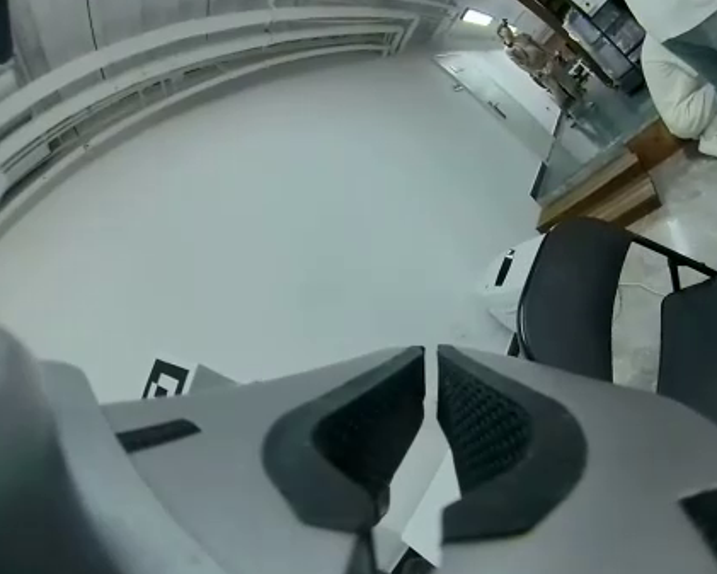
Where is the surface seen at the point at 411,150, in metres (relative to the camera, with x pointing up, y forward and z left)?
(1.006, 1.696, -0.363)

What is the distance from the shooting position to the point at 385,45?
6.186 ft

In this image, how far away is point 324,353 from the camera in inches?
46.63

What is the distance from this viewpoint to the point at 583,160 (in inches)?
58.04

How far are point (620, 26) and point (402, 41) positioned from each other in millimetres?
2285

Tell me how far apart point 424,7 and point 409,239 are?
9.318 feet

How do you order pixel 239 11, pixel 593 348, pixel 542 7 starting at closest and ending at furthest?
pixel 593 348 → pixel 239 11 → pixel 542 7

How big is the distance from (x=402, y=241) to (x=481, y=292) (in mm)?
529

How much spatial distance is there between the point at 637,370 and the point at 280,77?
2757mm

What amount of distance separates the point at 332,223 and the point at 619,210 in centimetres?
177.9

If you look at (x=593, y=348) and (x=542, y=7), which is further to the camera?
(x=542, y=7)

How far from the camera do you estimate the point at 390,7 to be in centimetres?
151.9

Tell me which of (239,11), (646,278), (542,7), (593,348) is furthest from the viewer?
(542,7)

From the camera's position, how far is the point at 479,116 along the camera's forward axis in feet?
7.082

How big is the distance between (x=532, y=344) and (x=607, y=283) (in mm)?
235

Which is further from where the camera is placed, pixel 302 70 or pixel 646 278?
pixel 302 70

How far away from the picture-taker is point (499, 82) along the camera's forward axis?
271.7 cm

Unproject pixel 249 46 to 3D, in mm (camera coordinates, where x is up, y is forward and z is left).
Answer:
(1431, 1186, 803)

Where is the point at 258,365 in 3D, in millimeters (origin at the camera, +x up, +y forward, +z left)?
(-332, 1107, 421)

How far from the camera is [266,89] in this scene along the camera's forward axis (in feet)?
4.982

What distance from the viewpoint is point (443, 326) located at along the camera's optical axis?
4.448ft

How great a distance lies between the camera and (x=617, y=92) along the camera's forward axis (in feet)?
4.542

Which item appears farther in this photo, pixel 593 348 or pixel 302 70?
pixel 302 70
